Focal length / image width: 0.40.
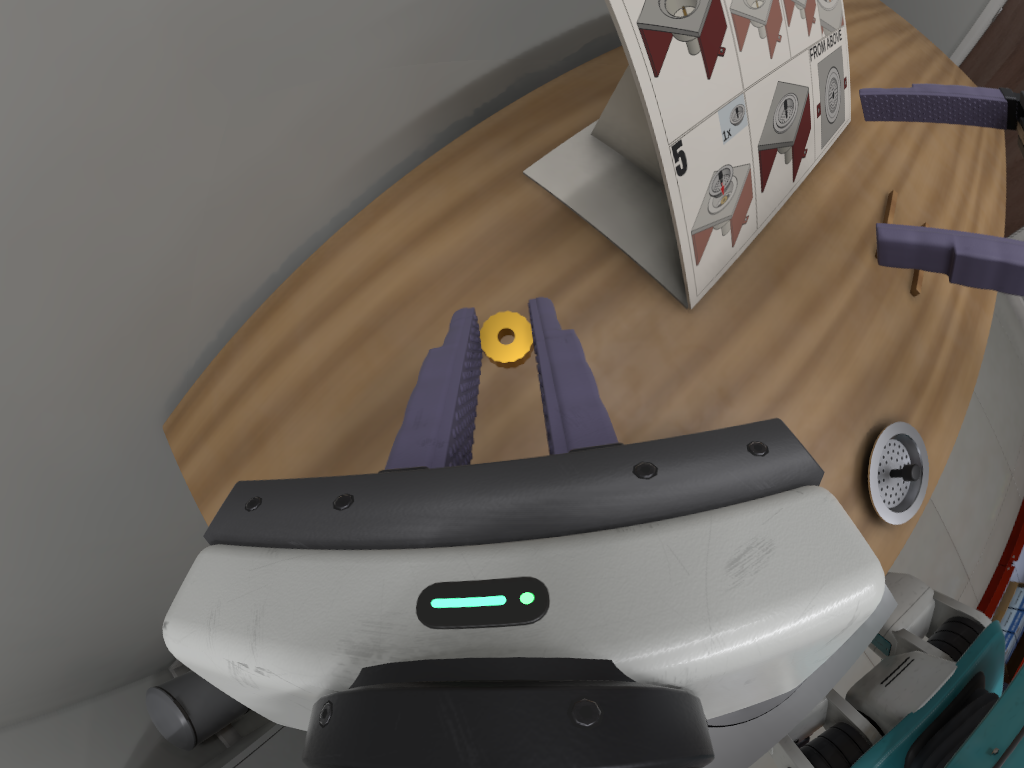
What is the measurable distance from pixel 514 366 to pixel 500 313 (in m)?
0.03

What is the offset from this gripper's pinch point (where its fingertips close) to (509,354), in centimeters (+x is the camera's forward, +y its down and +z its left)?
(-0.5, 1.5, -0.2)

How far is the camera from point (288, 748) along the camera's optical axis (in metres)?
0.74

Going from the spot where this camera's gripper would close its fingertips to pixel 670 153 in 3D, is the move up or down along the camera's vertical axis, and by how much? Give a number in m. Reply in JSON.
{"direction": "up", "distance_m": 0.105}

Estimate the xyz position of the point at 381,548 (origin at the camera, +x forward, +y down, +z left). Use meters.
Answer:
(0.067, 0.029, 0.023)

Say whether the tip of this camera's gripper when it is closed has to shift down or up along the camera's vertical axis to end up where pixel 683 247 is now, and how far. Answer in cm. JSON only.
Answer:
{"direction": "up", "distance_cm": 6.3}

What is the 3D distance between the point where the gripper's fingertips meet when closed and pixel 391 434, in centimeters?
15.2

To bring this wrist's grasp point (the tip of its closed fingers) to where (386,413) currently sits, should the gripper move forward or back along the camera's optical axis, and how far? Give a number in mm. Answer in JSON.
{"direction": "forward", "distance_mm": 105}

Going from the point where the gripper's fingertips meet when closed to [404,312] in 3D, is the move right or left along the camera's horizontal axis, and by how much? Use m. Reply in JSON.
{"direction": "left", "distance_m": 0.084}

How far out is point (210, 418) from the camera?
0.33 meters

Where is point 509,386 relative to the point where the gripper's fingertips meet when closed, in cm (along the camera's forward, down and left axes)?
(10.1, 3.2, -0.2)

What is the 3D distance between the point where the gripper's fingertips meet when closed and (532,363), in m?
0.11

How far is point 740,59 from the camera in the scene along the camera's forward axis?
189 millimetres

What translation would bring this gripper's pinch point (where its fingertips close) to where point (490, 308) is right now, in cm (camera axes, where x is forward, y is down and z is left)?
(11.5, -3.0, 1.3)

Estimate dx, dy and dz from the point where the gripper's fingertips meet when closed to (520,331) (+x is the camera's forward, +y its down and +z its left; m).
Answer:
(-0.004, 0.004, -0.008)

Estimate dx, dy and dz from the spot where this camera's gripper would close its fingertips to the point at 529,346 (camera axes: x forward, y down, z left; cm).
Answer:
(-0.5, 1.1, -1.2)

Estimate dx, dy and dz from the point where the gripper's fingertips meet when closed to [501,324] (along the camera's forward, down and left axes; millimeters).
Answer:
(-2, 0, 2)

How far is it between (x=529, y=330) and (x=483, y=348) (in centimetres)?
2.4

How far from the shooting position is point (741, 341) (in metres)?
0.30

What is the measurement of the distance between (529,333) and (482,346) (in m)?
0.02
